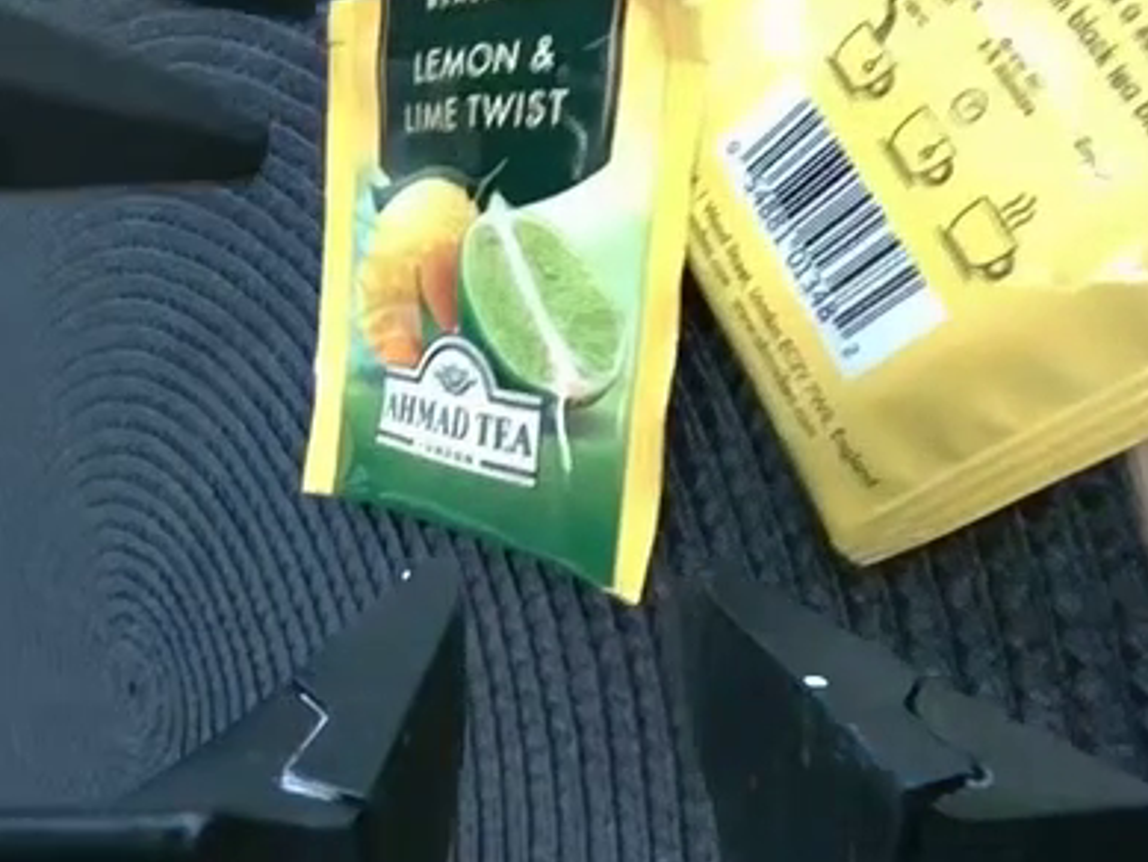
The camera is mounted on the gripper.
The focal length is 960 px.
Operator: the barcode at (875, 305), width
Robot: 1.0 cm.
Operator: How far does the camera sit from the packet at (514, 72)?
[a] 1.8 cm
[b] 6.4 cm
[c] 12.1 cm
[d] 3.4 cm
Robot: c
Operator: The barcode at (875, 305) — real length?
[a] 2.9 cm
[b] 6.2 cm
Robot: a
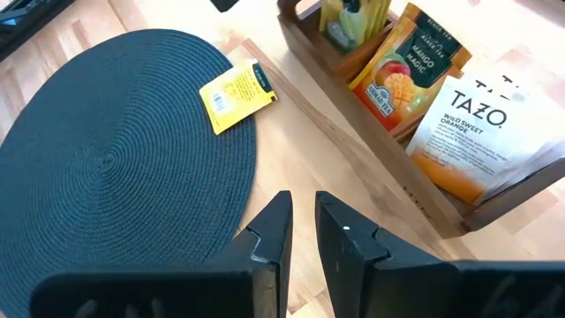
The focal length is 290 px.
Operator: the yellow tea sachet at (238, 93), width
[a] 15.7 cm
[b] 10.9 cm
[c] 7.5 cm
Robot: c
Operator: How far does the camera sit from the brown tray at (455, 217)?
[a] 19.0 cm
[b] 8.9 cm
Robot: a
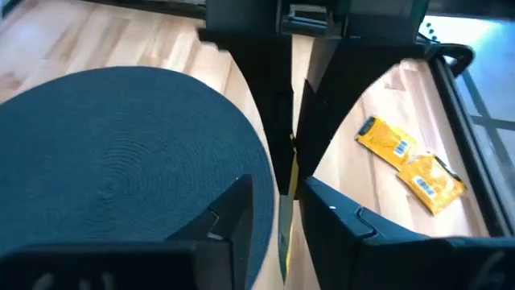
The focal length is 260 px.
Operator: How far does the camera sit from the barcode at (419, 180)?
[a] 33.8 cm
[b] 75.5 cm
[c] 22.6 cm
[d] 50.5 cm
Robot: a
